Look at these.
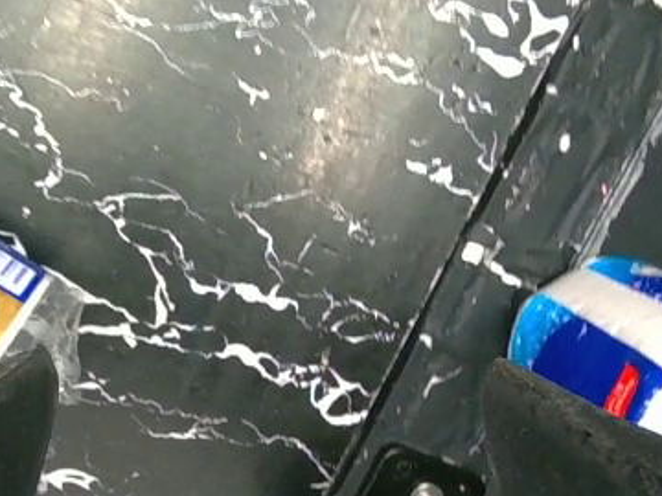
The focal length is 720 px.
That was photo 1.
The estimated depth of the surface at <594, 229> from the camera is 41 centimetres.
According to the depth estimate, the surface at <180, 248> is 36 centimetres from the camera.
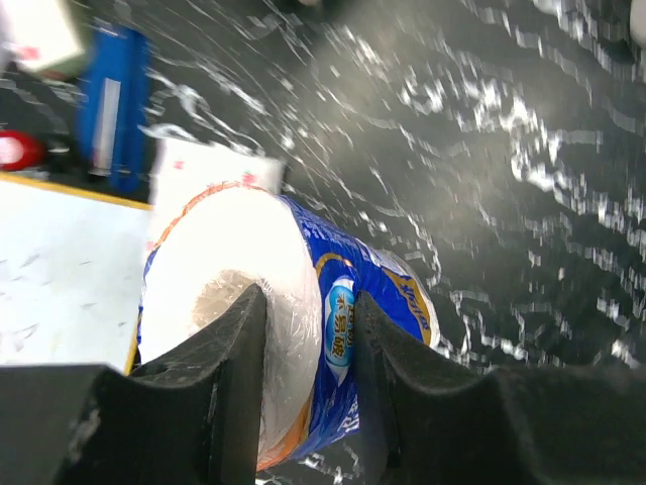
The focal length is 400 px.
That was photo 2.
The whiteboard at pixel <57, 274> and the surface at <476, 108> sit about 43 centimetres from each other.
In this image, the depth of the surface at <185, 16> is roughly 38 centimetres.
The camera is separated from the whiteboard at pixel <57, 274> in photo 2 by 36 centimetres.
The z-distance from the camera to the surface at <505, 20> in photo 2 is 37 centimetres.
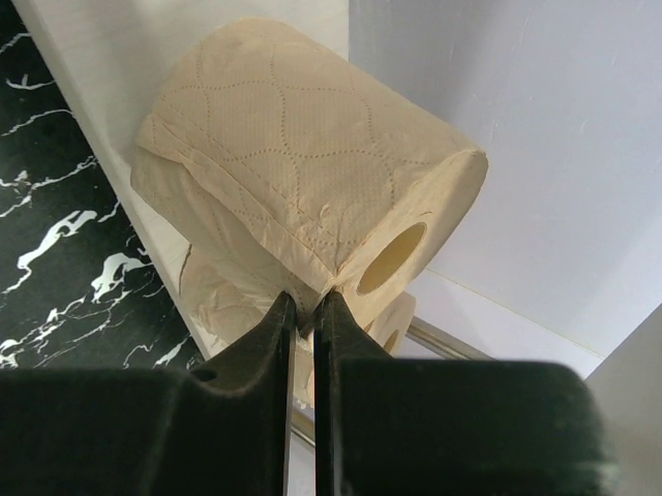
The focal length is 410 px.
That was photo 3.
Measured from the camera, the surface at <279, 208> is 12 centimetres away.
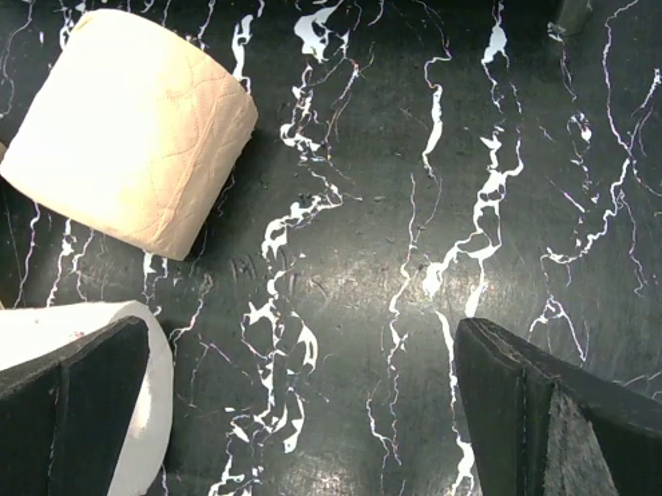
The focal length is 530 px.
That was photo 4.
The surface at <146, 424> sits 31 centimetres from the camera.
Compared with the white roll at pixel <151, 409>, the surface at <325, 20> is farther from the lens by 6 centimetres.
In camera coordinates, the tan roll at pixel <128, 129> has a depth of 27 centimetres.
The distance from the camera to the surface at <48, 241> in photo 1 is 34 centimetres.
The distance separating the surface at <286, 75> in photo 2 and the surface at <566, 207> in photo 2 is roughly 32 centimetres.
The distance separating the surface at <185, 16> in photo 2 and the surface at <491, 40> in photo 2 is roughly 30 centimetres.
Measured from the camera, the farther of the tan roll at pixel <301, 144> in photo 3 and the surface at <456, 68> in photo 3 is the surface at <456, 68> in photo 3.
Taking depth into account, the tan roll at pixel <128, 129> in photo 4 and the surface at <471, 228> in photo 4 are 21 centimetres apart.
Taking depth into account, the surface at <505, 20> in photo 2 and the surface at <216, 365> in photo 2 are 43 centimetres apart.
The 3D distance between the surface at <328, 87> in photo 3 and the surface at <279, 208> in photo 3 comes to 5 centimetres.
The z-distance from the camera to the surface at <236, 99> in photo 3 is 14 centimetres.
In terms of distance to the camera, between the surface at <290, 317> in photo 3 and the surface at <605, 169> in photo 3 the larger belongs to the surface at <605, 169> in photo 3.
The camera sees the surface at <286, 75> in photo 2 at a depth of 39 centimetres.
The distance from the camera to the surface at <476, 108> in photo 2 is 39 centimetres.
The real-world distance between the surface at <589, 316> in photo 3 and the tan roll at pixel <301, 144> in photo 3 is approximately 52 centimetres.
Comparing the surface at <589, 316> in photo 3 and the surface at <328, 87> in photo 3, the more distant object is the surface at <589, 316> in photo 3.
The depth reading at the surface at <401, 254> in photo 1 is 39 centimetres.
